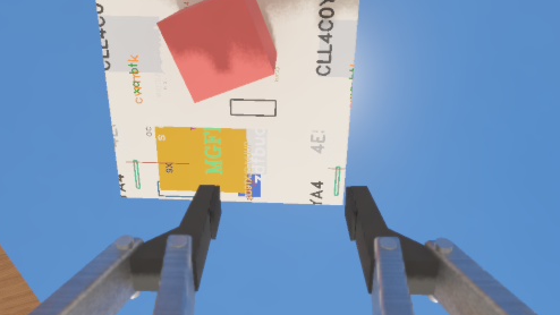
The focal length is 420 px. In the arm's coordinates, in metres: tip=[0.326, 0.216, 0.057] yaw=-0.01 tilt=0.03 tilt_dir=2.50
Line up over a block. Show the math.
Block: at (220, 43)
Where the gripper would land: (287, 87)
Offset right in the image: about -0.033 m
Offset up in the image: about 0.039 m
Image right, in the arm's axes = (cos(yaw), sin(yaw)) = (cos(-0.01), sin(-0.01)) = (1.000, -0.010)
Image up, in the arm's axes = (-sin(yaw), cos(yaw)) = (0.010, 1.000)
Move = offset right * image right + offset up * image up = -0.033 * (1.000, -0.010) + 0.039 * (0.010, 1.000) = (-0.033, 0.039) m
Goal = tip + move = (0.326, 0.216) + (-0.033, 0.039) = (0.293, 0.255) m
Distance to move = sqrt((-0.033)^2 + 0.039^2) = 0.051 m
Lined up before the move (within 0.02 m)? 0.051 >= 0.02, so no
